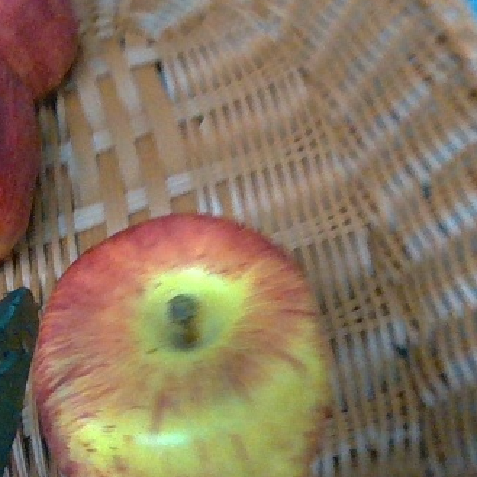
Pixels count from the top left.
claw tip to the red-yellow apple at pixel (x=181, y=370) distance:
3 centimeters
